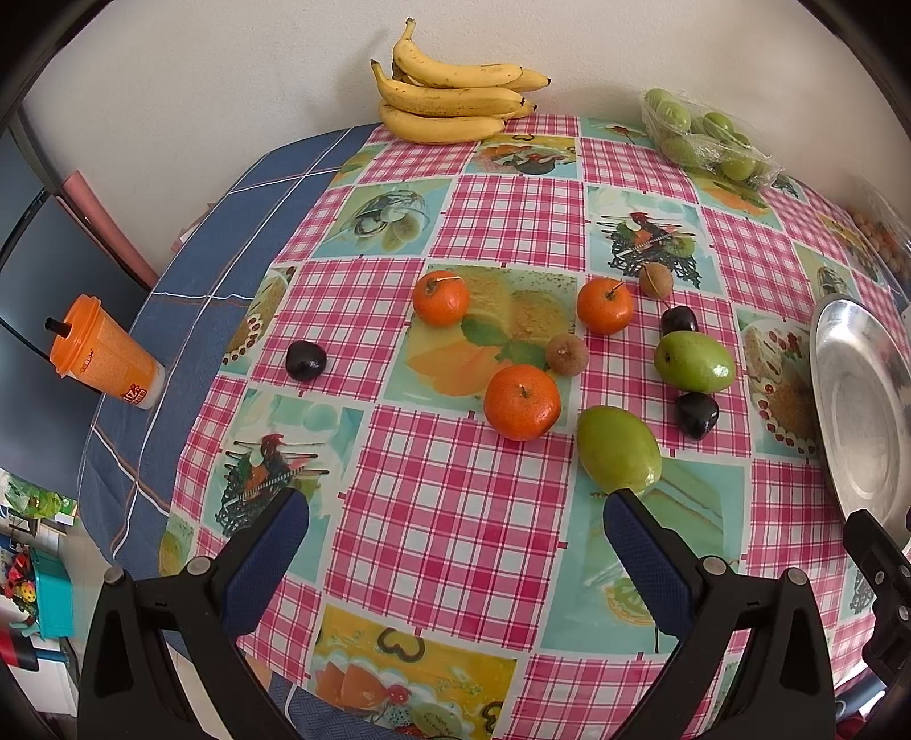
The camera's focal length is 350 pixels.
### 0.73 in of clearance, enough for the orange near [523, 397]? Answer yes or no.
No.

### Checking: how far is the green fruit near [618, 451] from my camera right now? (in inches) Just the number.
6.0

### Report the depth value at the orange near [523, 397]. (in inches) Just the number.
6.7

